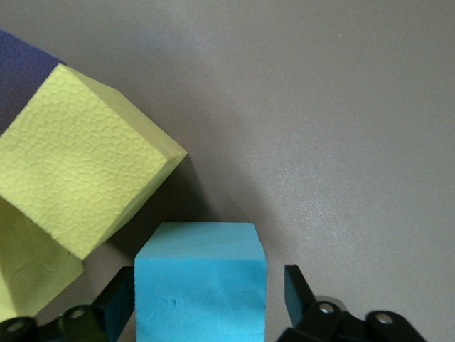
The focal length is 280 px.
Query: Would packing the yellow foam cube at (84, 158) away shrink the tally of items left of the gripper in the camera's view?
Result: yes
Query: In a left-right flipped copy of this image, is the gripper to the left or right of the yellow foam cube at (84, 158)?
Result: left
Query: Suppose the wrist-camera picture is spun 180 degrees. Of the yellow foam cube at (84, 158) or the light blue block at (200, 272), which ends up closer to the image's bottom?
Result: the yellow foam cube
